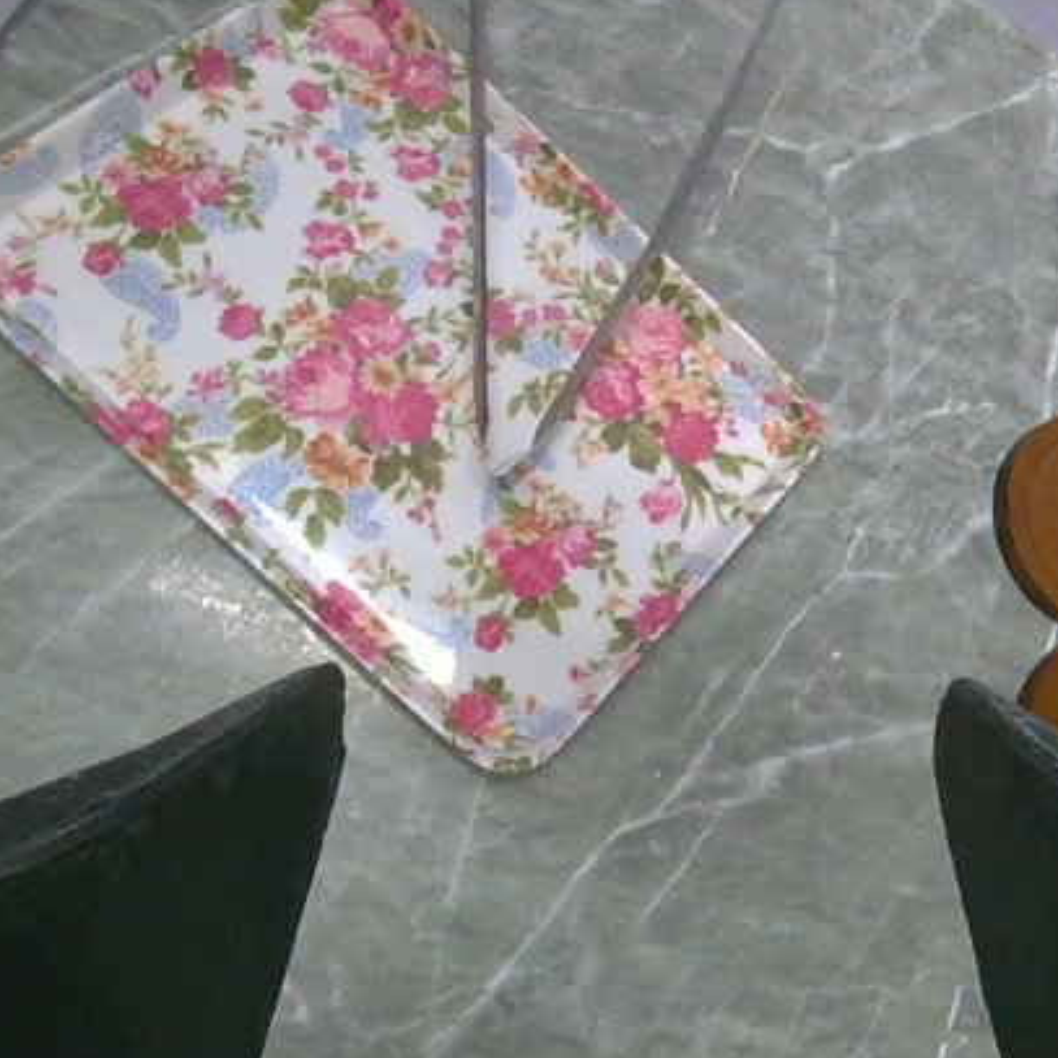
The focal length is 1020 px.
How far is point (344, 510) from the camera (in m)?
0.388
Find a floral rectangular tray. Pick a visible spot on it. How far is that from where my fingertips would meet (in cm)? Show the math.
Where the fingertips would meet: at (637, 696), depth ≈ 14.9 cm
Floral rectangular tray: at (227, 256), depth ≈ 39.5 cm
Ahead = object depth − fingertip depth = 39.5 − 14.9 = 24.6 cm
Right of the fingertips ≈ -17.0 cm
Down from the fingertips ≈ -14.3 cm
Straight-line distance = √(ahead² + right² + down²) = √(24.6² + (-17.0)² + (-14.3)²) = 33.1 cm
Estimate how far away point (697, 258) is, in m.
0.464
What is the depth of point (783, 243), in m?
0.481
